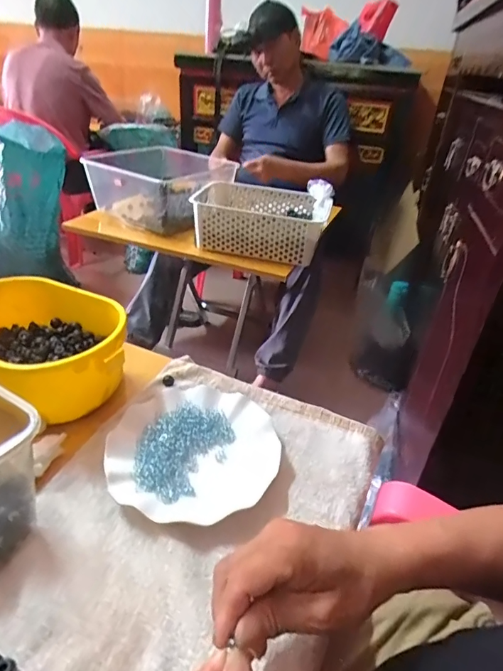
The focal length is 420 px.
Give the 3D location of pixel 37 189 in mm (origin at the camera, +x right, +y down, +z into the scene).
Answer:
(-746, -509, 1476)

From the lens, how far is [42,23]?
5.863ft

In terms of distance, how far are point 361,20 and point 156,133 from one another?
35.08 inches

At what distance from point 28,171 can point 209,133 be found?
0.78 metres

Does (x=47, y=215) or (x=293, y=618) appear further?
(x=47, y=215)

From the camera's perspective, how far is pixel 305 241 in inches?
35.50

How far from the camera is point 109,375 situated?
483 millimetres

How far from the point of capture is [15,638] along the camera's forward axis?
322 millimetres

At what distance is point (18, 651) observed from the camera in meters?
0.32

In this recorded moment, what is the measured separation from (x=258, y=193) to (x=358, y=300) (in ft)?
1.81

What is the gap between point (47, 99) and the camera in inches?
67.50

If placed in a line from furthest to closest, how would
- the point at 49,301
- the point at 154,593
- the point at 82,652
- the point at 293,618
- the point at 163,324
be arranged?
the point at 163,324 > the point at 49,301 > the point at 154,593 > the point at 82,652 > the point at 293,618

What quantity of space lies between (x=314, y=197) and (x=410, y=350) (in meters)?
0.65

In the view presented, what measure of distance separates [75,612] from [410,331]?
1.22 m

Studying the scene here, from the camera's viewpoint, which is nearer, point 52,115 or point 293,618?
point 293,618

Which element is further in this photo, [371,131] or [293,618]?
[371,131]

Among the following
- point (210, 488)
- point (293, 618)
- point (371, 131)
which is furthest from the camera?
point (371, 131)

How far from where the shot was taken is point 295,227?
0.89m

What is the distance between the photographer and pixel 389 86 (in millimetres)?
1574

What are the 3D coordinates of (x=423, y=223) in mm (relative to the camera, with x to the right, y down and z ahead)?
(573, -374, 1416)

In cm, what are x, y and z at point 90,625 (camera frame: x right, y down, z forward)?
(-12.7, 22.9, 33.4)

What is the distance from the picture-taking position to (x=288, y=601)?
10.81 inches

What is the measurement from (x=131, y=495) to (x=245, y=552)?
16.2 centimetres
